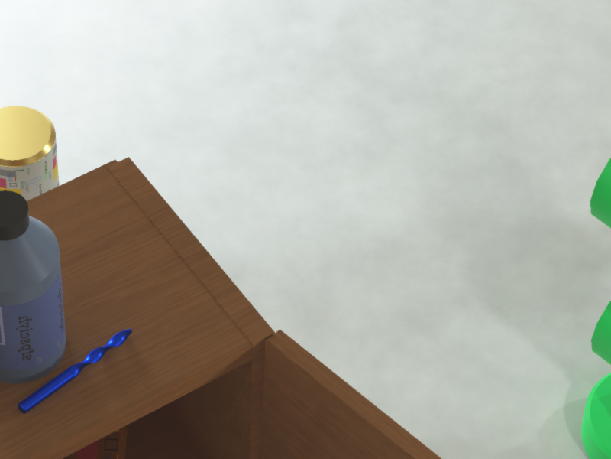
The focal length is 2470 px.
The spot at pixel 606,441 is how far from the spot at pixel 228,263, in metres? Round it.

0.4

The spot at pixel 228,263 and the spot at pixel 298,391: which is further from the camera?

spot at pixel 228,263

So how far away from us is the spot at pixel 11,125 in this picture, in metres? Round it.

2.2

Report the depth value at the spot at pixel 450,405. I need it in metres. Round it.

2.2

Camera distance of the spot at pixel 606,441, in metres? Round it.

2.1

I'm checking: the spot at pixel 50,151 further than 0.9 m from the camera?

yes

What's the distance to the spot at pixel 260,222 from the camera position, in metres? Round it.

2.3

